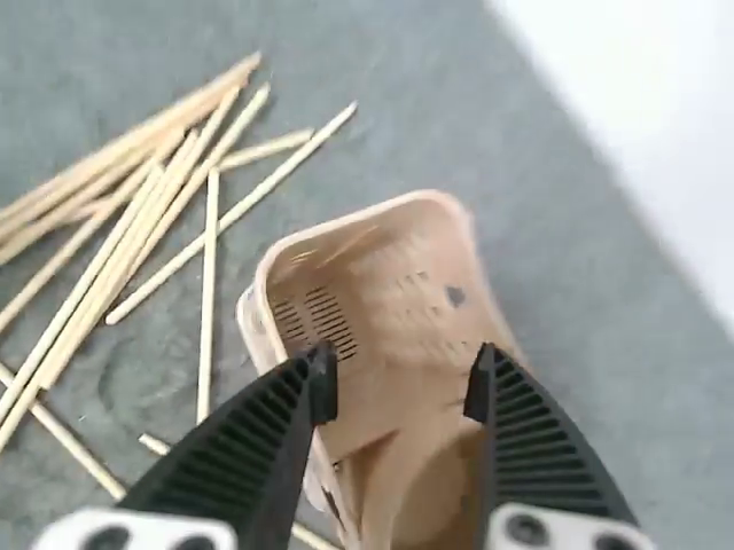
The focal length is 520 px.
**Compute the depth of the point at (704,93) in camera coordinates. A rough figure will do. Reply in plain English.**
From the lens, the point at (704,93) is about 32 cm away.

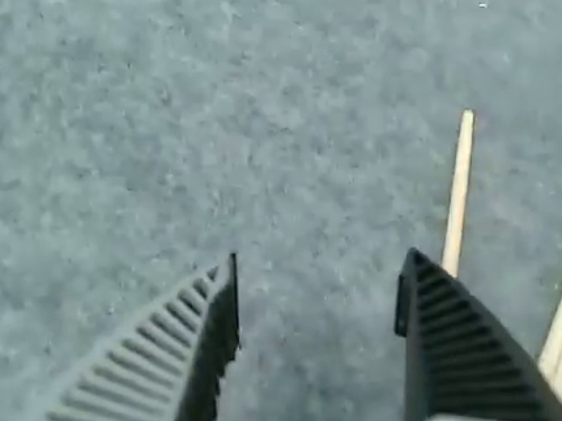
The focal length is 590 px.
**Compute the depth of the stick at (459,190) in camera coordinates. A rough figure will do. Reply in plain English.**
From the lens, the stick at (459,190) is about 21 cm away.

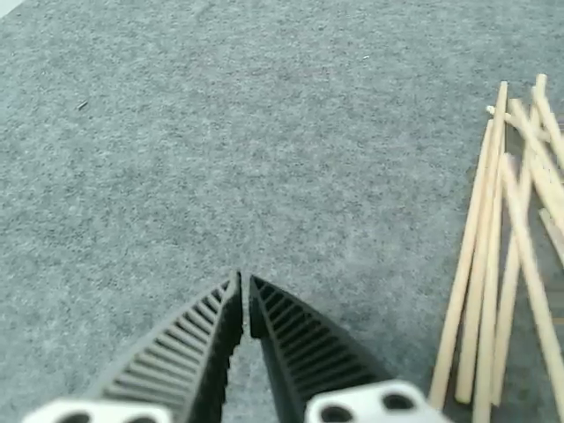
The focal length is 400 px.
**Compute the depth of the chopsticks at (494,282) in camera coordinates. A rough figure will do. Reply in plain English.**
From the lens, the chopsticks at (494,282) is about 16 cm away.

